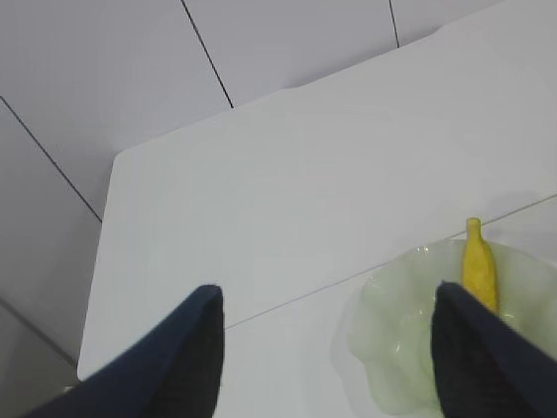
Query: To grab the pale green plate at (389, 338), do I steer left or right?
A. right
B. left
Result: A.
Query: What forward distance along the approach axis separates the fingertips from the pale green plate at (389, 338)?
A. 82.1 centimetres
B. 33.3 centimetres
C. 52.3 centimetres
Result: B.
